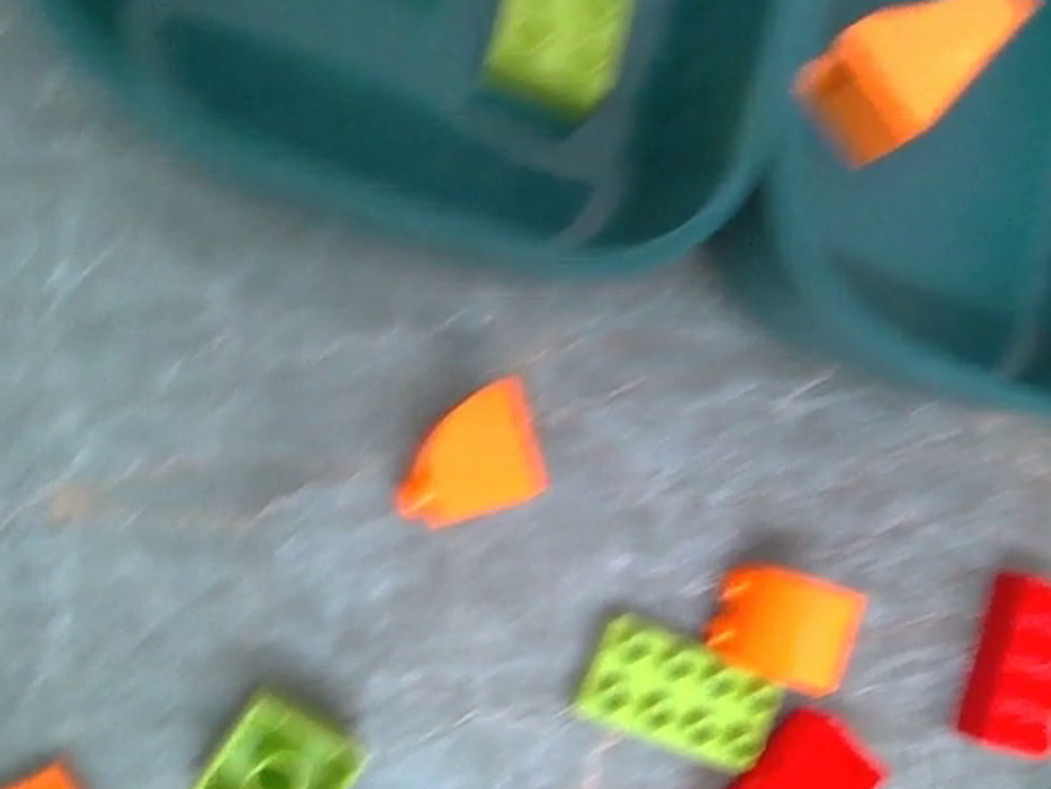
Does a push to the right in the image carry the green square lego at pixel x=653, y=685 away from or toward the orange oblong lego at pixel x=476, y=468?
Away from.
Asked to hand over the left-hand one of the two as seen in the picture, which would you give, the green square lego at pixel x=653, y=685 or the orange oblong lego at pixel x=476, y=468?
The orange oblong lego.
